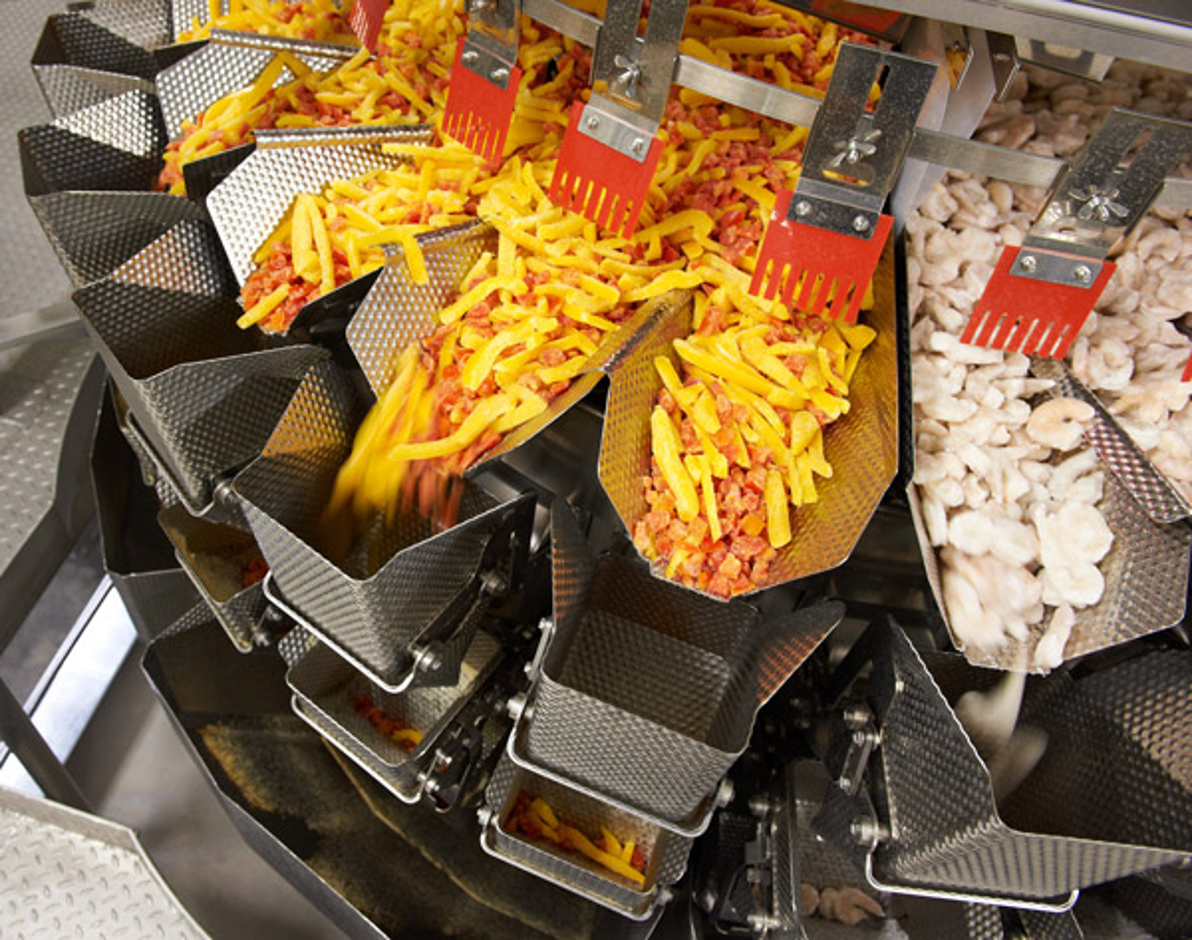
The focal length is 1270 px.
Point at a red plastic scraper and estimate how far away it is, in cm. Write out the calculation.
Position in the image: (843, 185)
Edges: (799, 307), (893, 52)
Size in pixels = sqrt((893 - 799)^2 + (307 - 52)^2) = 272 px
True size ≈ 14.5 cm
Depth = focal length * true size / size in pixels = 1270 * 14.5 / 272 = 67.7 cm
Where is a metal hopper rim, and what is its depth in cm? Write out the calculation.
Position in the image: (440, 720)
Edges: (310, 708), (501, 664)
Size in pixels = sqrt((501 - 310)^2 + (708 - 664)^2) = 196 px
True size ≈ 13.7 cm
Depth = focal length * true size / size in pixels = 1270 * 13.7 / 196 = 88.8 cm
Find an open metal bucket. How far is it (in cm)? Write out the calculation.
Position in the image: (843, 440)
Edges: (604, 428), (894, 444)
Size in pixels = sqrt((894 - 604)^2 + (444 - 428)^2) = 290 px
True size ≈ 17.2 cm
Depth = focal length * true size / size in pixels = 1270 * 17.2 / 290 = 75.3 cm
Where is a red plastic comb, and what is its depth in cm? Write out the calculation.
Position in the image: (1034, 309)
Edges: (960, 336), (1111, 277)
Size in pixels = sqrt((1111 - 960)^2 + (336 - 277)^2) = 162 px
True size ≈ 9.2 cm
Depth = focal length * true size / size in pixels = 1270 * 9.2 / 162 = 72.1 cm
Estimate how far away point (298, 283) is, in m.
0.856
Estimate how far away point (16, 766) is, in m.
1.028
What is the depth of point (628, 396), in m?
0.746
